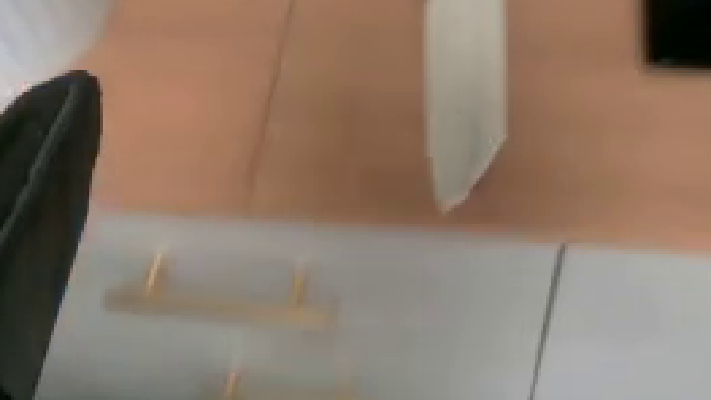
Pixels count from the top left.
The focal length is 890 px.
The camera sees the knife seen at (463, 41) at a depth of 45.1 centimeters.
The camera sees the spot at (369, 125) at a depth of 44.9 centimeters.
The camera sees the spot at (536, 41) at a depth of 45.6 centimeters.
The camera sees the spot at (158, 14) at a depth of 49.4 centimeters.
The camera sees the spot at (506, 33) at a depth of 45.8 centimeters.
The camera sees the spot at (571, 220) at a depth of 41.8 centimeters.
